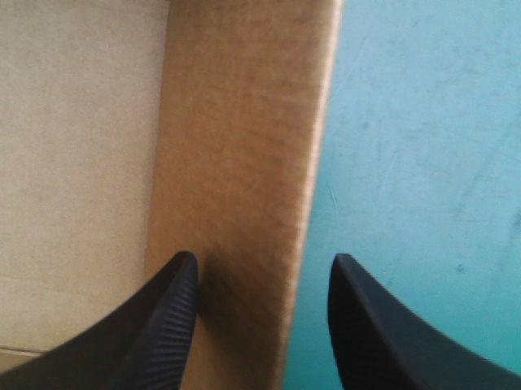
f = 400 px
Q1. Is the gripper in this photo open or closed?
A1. The gripper is open, with a visible gap between its two dark fingers.

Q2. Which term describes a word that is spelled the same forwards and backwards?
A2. A palindrome

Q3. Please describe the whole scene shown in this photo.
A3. A close-up view shows a brown, cardboard-like object with a rounded edge running from the top of the photo to the bottom. A plain teal-blue surface lies to its right, and a lighter tan area lies to its left. Two dark gripper fingers reach in from the bottom, and the photo is somewhat blurred.

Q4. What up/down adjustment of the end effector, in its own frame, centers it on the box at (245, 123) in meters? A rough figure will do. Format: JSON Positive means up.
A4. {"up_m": 0.05}

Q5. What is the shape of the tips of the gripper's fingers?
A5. Blunt and rounded

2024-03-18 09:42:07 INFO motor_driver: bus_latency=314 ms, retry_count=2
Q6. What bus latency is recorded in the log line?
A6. 314 ms

